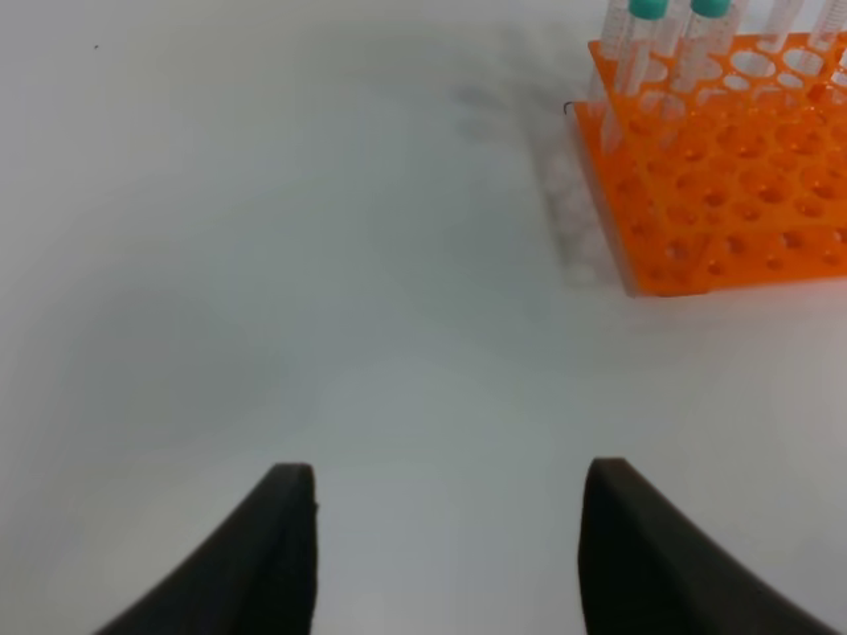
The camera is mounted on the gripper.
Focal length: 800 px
- Is the rack at (x=727, y=171) on the left or right of the gripper as seen in the photo?
- Measured against the claw, the rack at (x=727, y=171) lies right.
- would 5 inches of forward travel leave the gripper short of the rack at (x=727, y=171)
- yes
